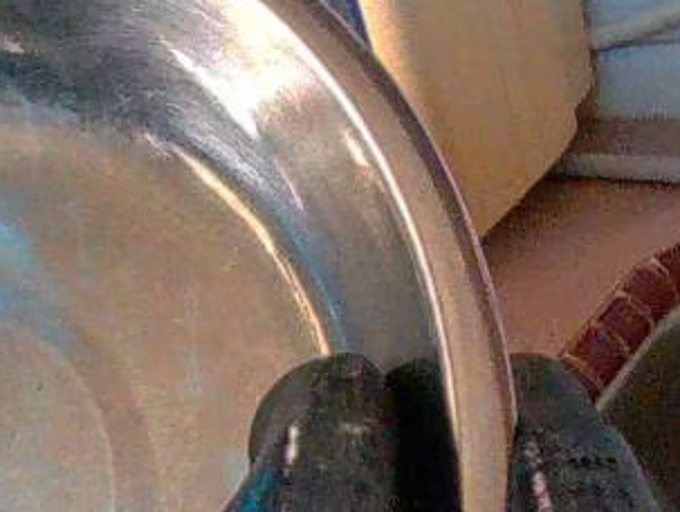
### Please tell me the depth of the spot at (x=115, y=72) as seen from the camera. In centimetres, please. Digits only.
13.1

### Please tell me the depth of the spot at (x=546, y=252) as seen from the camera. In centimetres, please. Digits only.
34.1

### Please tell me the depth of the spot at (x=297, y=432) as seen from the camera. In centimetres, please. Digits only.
7.3

